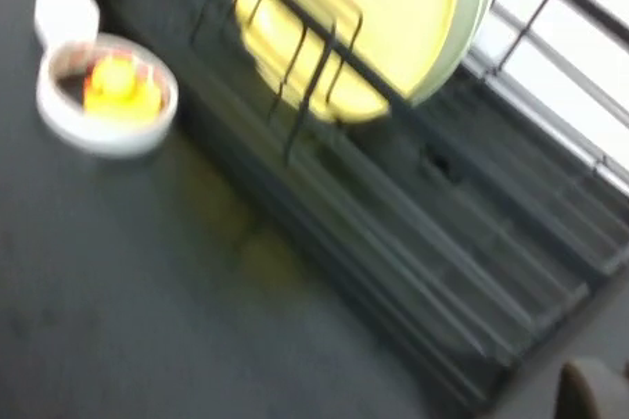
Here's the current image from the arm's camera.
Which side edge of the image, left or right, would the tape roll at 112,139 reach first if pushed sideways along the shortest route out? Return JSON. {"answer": "left"}
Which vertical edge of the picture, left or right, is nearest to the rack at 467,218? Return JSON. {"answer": "right"}
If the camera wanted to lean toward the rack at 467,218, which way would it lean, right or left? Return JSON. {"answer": "right"}
